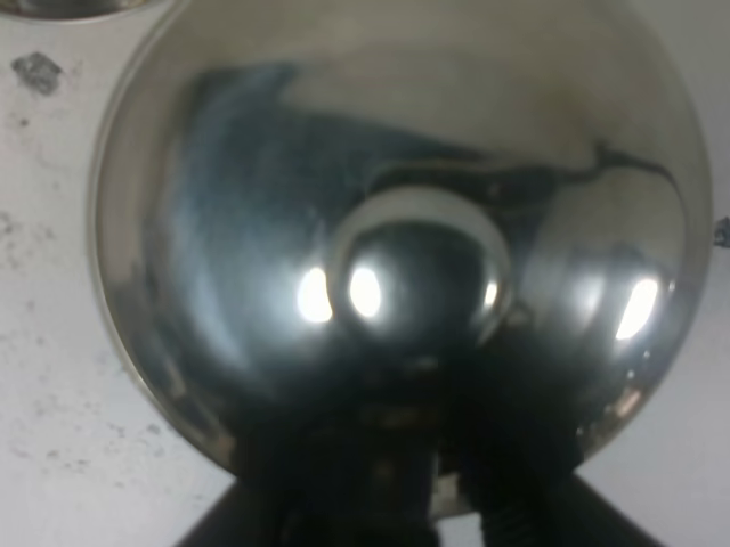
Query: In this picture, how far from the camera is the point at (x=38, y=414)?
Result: The point at (x=38, y=414) sits about 17.6 cm away.
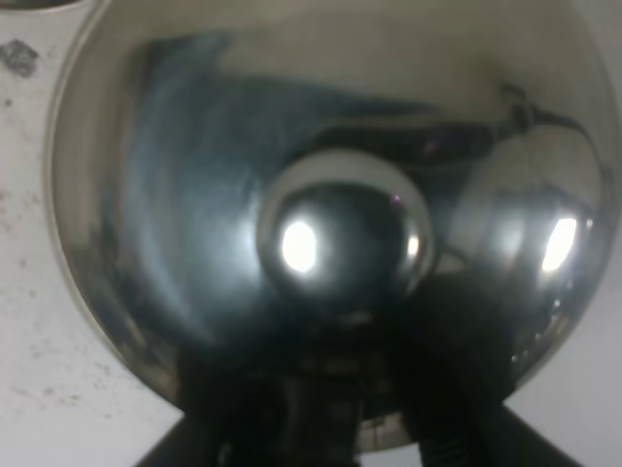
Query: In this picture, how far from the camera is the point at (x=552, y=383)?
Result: The point at (x=552, y=383) sits about 17.8 cm away.
